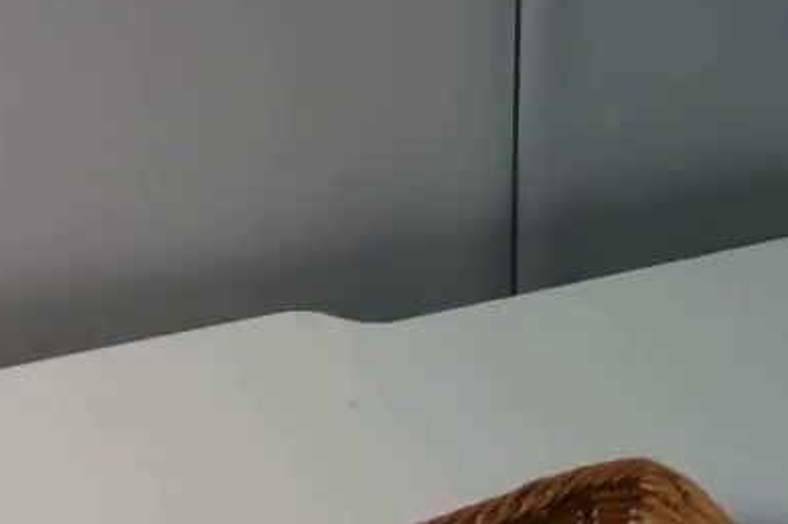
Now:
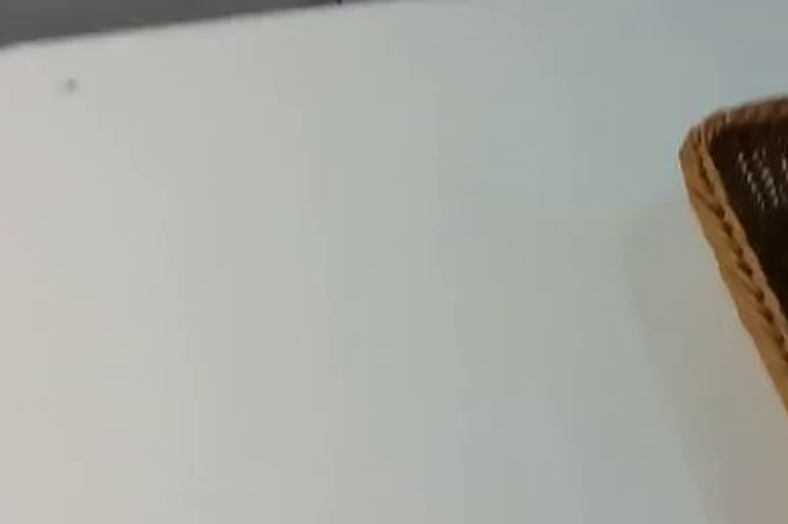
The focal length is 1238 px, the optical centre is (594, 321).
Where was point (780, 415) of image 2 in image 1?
out of view
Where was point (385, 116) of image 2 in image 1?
out of view
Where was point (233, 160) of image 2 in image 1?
out of view
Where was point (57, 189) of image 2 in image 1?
out of view
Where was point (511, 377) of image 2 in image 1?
out of view
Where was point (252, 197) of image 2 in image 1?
out of view
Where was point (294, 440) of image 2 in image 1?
out of view
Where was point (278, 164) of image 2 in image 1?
out of view
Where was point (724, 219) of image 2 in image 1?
out of view
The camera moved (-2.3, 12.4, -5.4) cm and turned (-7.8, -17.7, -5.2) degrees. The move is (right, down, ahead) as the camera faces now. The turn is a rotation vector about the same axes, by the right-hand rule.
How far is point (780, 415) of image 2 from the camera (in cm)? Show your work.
Same point in image 1: out of view, so can't triangulate
Estimated depth ≈ 52.8 cm
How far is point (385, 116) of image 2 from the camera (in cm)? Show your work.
Same point in image 1: out of view, so can't triangulate
Estimated depth ≈ 70.9 cm
